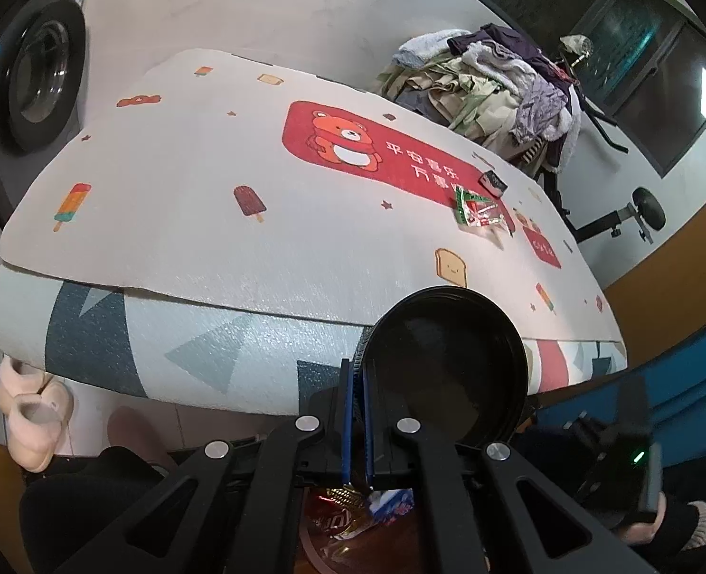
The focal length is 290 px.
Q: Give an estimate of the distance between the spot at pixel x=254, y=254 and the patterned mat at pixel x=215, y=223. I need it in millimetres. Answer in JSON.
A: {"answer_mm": 41}
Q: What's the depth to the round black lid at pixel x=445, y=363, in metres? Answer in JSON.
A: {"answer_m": 0.142}
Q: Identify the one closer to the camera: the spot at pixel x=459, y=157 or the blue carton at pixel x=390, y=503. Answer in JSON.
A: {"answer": "blue carton at pixel x=390, y=503"}
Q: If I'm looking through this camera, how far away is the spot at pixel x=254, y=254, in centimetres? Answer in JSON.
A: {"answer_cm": 20.2}
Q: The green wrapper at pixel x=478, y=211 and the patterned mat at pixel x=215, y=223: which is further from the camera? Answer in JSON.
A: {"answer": "green wrapper"}
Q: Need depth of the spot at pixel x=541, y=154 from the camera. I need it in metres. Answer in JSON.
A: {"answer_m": 0.845}
